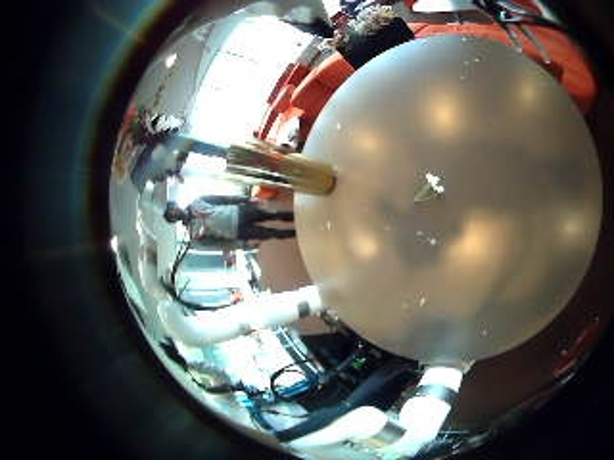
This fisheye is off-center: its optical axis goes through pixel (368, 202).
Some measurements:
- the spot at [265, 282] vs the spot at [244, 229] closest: spot at [244, 229]
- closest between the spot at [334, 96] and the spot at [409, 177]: spot at [409, 177]
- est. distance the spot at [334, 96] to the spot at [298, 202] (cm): 44.1
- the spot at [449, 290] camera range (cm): 20.0
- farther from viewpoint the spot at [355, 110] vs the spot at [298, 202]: spot at [298, 202]
